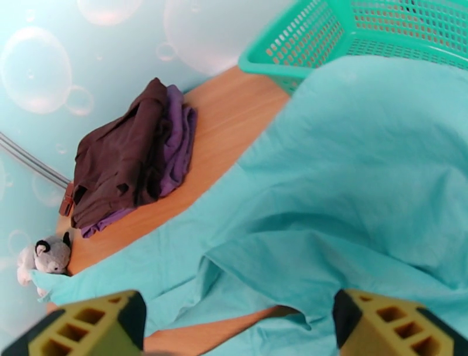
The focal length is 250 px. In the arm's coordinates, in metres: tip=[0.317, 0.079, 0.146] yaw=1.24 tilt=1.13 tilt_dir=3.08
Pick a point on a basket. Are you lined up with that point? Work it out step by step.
Basket: at (319, 31)
Spot straight below the gripper: (306, 312)
Error right in the image ≈ 0.089 m
Error up in the image ≈ 0.329 m
Image right, in the arm's axes = (cos(yaw), sin(yaw)) = (cos(1.24), sin(1.24)) = (0.325, 0.946)
Image up, in the arm's axes = (-sin(yaw), cos(yaw)) = (-0.946, 0.325)
Move = error right × image right + error up × image up = 0.089 × (0.325, 0.946) + 0.329 × (-0.946, 0.325) = (-0.282, 0.191) m
Goal = tip + move = (0.317, 0.079) + (-0.282, 0.191) = (0.035, 0.270) m
Distance to move = √((-0.282)² + 0.191²) = 0.341 m
Lined up (within 0.02 m)? 0.341 ≥ 0.02, so no
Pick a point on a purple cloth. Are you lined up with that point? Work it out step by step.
Purple cloth: at (179, 143)
Spot straight below the gripper: (306, 312)
Error right in the image ≈ -0.168 m
Error up in the image ≈ 0.248 m
Image right, in the arm's axes = (cos(yaw), sin(yaw)) = (cos(1.24), sin(1.24)) = (0.325, 0.946)
Image up, in the arm's axes = (-sin(yaw), cos(yaw)) = (-0.946, 0.325)
Move = error right × image right + error up × image up = -0.168 × (0.325, 0.946) + 0.248 × (-0.946, 0.325) = (-0.289, -0.078) m
Goal = tip + move = (0.317, 0.079) + (-0.289, -0.078) = (0.028, 0.001) m
Distance to move = √((-0.289)² + (-0.078)²) = 0.299 m
Lined up (within 0.02 m)? 0.299 ≥ 0.02, so no
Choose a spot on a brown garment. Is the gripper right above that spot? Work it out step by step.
Brown garment: at (120, 164)
Spot straight below the gripper: (306, 312)
Error right in the image ≈ -0.206 m
Error up in the image ≈ 0.179 m
Image right, in the arm's axes = (cos(yaw), sin(yaw)) = (cos(1.24), sin(1.24)) = (0.325, 0.946)
Image up, in the arm's axes = (-sin(yaw), cos(yaw)) = (-0.946, 0.325)
Move = error right × image right + error up × image up = -0.206 × (0.325, 0.946) + 0.179 × (-0.946, 0.325) = (-0.236, -0.137) m
Goal = tip + move = (0.317, 0.079) + (-0.236, -0.137) = (0.081, -0.058) m
Distance to move = √((-0.236)² + (-0.137)²) = 0.273 m
Lined up (within 0.02 m)? 0.273 ≥ 0.02, so no
